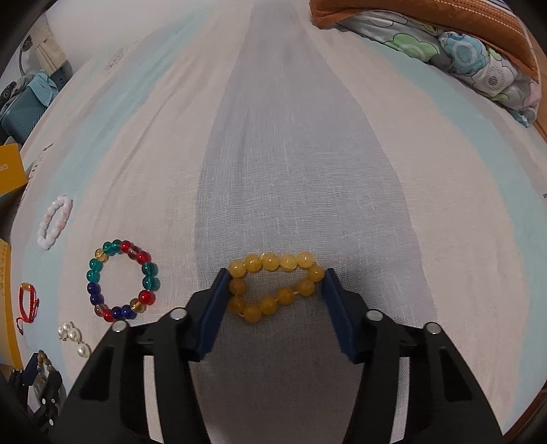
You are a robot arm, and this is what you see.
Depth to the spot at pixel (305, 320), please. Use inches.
About 4.1 in.
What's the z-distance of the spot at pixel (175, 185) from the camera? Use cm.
Maybe 14.6 cm.
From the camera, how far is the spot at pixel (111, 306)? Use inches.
Approximately 4.1 in.
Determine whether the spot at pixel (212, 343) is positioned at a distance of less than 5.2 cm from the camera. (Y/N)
N
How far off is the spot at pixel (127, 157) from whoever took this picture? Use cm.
Approximately 16.9 cm.
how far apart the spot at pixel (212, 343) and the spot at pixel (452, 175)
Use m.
approx 0.223 m
